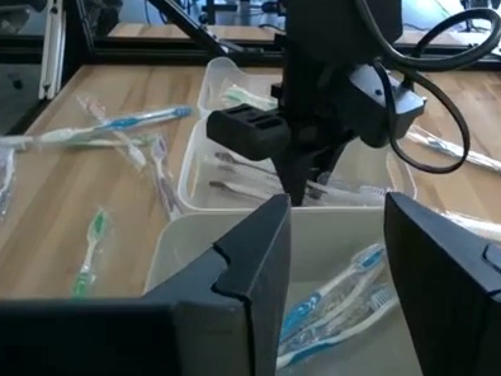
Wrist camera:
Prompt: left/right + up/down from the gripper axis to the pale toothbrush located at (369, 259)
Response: right 3.6 cm, down 13.5 cm

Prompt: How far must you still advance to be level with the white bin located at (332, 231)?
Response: 18.3 cm

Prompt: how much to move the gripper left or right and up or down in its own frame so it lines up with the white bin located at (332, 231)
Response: right 0.9 cm, down 12.2 cm

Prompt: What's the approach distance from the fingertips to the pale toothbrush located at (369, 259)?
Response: 16.6 cm

